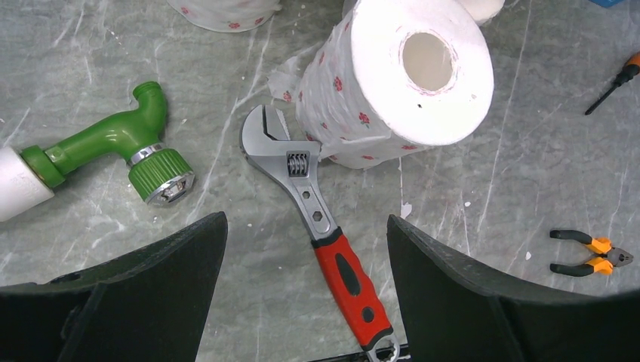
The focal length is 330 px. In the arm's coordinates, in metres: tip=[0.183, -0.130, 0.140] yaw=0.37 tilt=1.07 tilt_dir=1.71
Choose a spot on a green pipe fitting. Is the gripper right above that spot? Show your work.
Green pipe fitting: pixel (125, 135)
Where the gripper would land: (250, 223)
Error right in the picture ≈ -0.093 m
Error up in the picture ≈ 0.058 m
Picture right, in the arm's axes = (cos(yaw), sin(yaw)) = (cos(0.37), sin(0.37)) = (0.932, 0.362)
Picture up, in the arm's axes = (-sin(yaw), cos(yaw)) = (-0.362, 0.932)
Move = error right × picture right + error up × picture up = -0.093 × (0.932, 0.362) + 0.058 × (-0.362, 0.932) = (-0.108, 0.020) m
Goal = tip + move = (0.183, -0.130) + (-0.108, 0.020) = (0.075, -0.110) m
Length of the move = √((-0.108)² + 0.020²) = 0.110 m
Lined up (within 0.02 m)? 0.110 ≥ 0.02, so no
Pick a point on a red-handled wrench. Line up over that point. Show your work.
Red-handled wrench: pixel (283, 157)
Where the gripper would land: (250, 223)
Error right in the picture ≈ 0.021 m
Error up in the picture ≈ 0.054 m
Picture right, in the arm's axes = (cos(yaw), sin(yaw)) = (cos(0.37), sin(0.37)) = (0.932, 0.362)
Picture up, in the arm's axes = (-sin(yaw), cos(yaw)) = (-0.362, 0.932)
Move = error right × picture right + error up × picture up = 0.021 × (0.932, 0.362) + 0.054 × (-0.362, 0.932) = (0.000, 0.058) m
Goal = tip + move = (0.183, -0.130) + (0.000, 0.058) = (0.183, -0.072) m
Length of the move = √(0.000² + 0.058²) = 0.058 m
Lined up before the move (within 0.02 m)? 0.058 ≥ 0.02, so no
